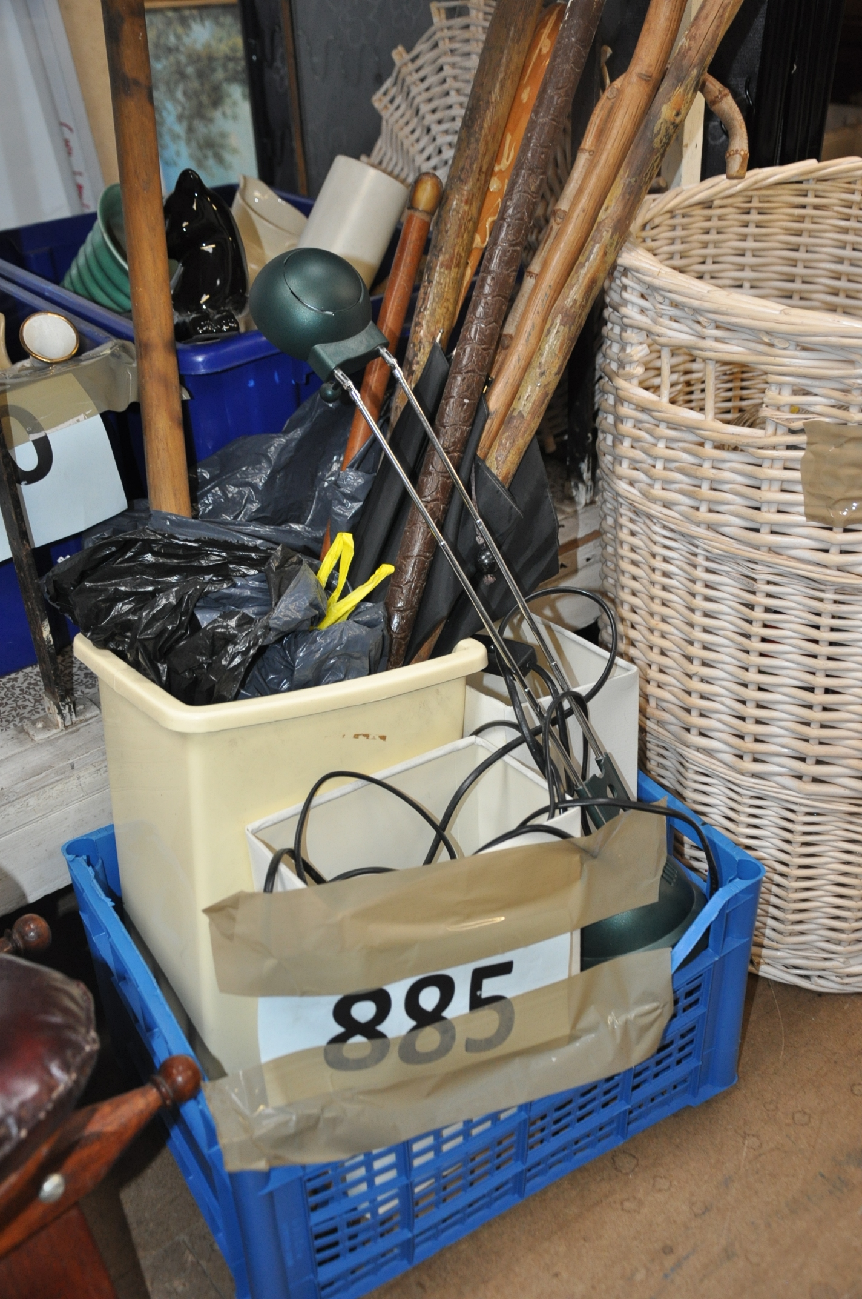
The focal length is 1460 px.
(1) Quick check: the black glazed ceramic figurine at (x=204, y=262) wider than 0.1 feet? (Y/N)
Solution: Y.
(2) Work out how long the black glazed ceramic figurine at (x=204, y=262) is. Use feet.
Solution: Approximately 0.6 feet.
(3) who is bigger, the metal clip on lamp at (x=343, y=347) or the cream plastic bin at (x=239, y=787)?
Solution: The metal clip on lamp.
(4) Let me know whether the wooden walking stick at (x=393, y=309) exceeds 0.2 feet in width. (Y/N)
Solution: N.
